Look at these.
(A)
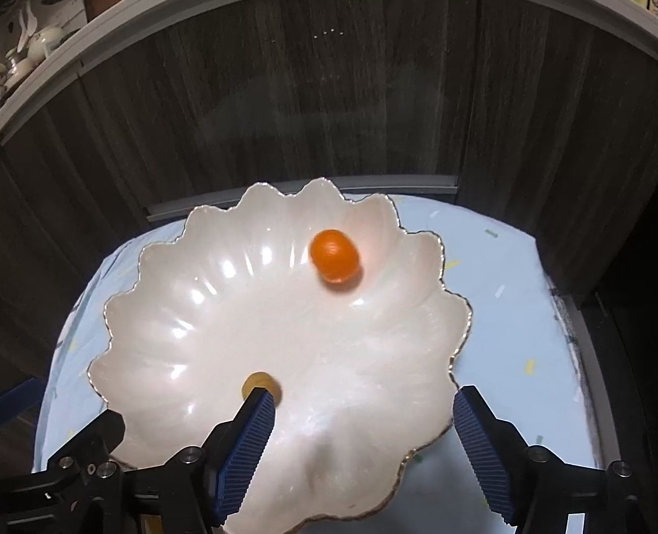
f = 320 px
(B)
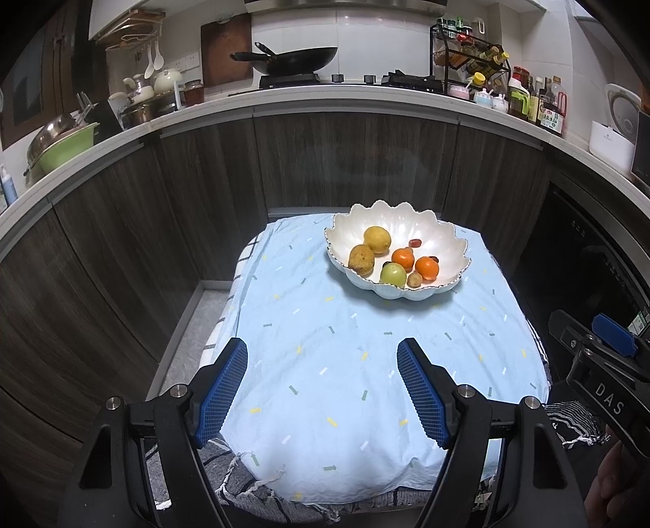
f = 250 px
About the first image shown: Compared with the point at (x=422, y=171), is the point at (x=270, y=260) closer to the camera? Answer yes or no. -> Yes
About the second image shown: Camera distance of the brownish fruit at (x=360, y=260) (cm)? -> It's roughly 43.9 cm from the lens.
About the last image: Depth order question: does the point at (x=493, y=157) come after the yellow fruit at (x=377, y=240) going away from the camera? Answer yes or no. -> Yes
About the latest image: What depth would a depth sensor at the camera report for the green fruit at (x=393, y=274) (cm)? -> That's 40.8 cm.
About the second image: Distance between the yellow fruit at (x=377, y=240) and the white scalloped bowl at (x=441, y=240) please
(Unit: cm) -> Just about 15.1 cm.
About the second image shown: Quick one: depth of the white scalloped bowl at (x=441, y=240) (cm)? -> 48.9 cm or so.
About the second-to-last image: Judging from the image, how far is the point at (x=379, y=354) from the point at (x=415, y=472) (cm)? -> The distance is about 9.2 cm.
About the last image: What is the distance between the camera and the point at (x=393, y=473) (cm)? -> I'd say 21.5 cm.
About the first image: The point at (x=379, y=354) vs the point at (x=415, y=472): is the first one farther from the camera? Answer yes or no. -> Yes
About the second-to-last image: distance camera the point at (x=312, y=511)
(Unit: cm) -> That's 12.6 cm.
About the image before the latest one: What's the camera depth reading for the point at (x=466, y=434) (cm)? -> 8.8 cm or so.
